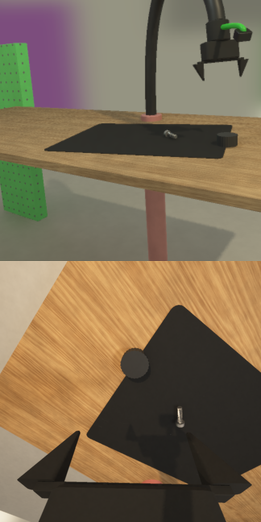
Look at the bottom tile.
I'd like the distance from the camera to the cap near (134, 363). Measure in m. 0.258
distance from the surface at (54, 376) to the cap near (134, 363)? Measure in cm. 20.4
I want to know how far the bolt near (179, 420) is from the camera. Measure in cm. 33.9
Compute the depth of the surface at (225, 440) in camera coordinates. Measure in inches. 15.1
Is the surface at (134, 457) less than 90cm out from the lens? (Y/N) Y
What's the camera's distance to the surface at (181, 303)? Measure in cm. 23.5
